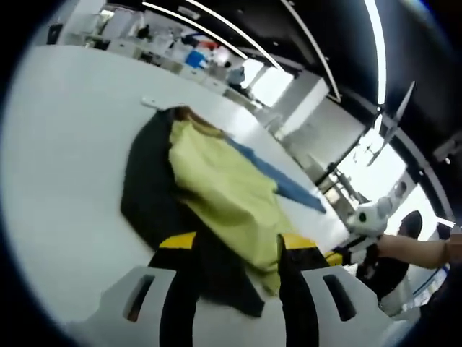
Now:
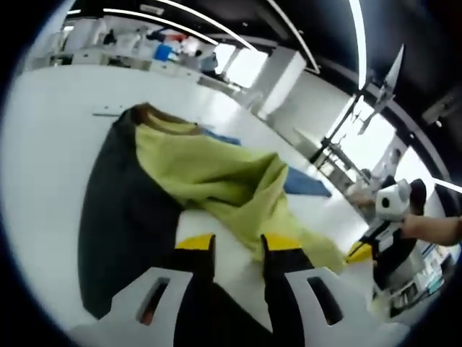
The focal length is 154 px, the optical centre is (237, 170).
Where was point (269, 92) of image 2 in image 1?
[289, 114]
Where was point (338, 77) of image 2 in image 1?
[359, 108]
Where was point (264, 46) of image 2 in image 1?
[291, 68]
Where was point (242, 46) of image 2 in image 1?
[270, 64]
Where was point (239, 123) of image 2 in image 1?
[256, 137]
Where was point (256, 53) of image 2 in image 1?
[282, 74]
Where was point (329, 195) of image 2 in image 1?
[323, 211]
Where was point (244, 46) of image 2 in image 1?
[272, 65]
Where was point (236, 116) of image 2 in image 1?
[254, 130]
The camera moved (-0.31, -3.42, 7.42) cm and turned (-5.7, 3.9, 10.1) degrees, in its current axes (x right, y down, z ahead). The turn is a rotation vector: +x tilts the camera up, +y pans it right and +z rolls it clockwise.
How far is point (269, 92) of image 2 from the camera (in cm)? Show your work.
Same point in image 1: (289, 114)
Lens distortion: too large to triangulate
Depth: about 370.4 cm
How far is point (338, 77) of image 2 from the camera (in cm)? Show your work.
Same point in image 1: (359, 108)
Lens distortion: too large to triangulate
Depth: about 314.6 cm
